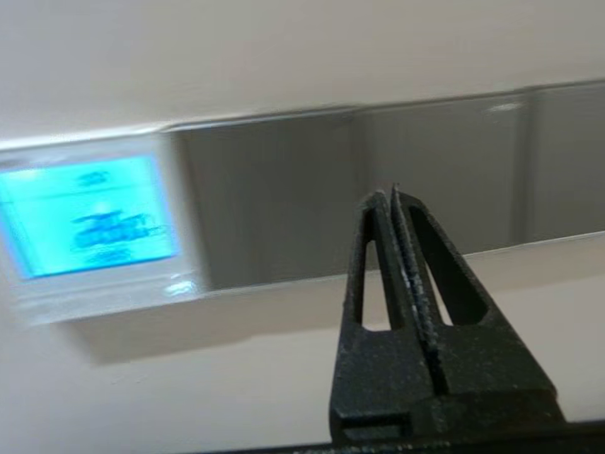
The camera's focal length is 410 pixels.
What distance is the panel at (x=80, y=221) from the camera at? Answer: about 19.4 cm
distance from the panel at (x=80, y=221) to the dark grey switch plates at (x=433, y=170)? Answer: about 17.2 cm
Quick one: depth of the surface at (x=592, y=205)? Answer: about 22.8 cm
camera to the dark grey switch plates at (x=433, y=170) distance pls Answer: about 20.6 cm
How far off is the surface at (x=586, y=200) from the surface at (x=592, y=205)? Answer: about 0.6 cm
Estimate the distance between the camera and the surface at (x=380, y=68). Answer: about 18.9 cm
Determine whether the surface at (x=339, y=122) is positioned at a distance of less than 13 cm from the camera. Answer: no
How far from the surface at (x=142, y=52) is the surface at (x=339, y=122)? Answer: about 9.0 cm
